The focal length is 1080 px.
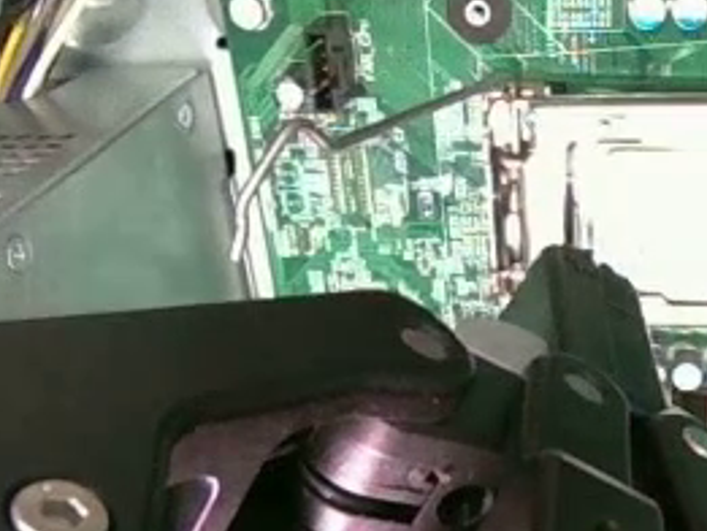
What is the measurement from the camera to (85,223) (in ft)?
0.612

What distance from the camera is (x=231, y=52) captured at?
21.8cm

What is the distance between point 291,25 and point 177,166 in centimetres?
3.5

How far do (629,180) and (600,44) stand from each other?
0.99 inches

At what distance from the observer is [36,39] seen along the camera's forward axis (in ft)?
0.698

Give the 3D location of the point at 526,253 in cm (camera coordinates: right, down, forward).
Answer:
(3.5, -0.2, 21.4)

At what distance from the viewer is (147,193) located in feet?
0.679

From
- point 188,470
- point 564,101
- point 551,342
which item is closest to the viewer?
point 188,470

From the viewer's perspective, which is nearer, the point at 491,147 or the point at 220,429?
the point at 220,429

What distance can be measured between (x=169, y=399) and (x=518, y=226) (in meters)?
0.133

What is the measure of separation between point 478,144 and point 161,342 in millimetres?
126

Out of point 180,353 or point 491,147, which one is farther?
point 491,147

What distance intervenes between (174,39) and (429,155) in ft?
0.191

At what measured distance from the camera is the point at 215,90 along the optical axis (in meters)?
0.234

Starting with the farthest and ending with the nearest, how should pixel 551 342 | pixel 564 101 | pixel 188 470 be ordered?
pixel 564 101
pixel 551 342
pixel 188 470

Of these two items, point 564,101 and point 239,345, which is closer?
point 239,345

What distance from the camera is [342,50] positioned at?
0.206 metres

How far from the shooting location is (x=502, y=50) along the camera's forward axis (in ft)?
0.662

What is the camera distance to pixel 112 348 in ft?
0.303

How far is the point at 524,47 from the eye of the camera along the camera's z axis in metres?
0.200

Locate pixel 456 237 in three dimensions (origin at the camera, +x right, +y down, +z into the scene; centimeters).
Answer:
(2.1, -0.6, 22.2)

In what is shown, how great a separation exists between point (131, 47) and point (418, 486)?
14.9 cm

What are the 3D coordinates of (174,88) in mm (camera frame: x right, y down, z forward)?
(-34, -34, 220)
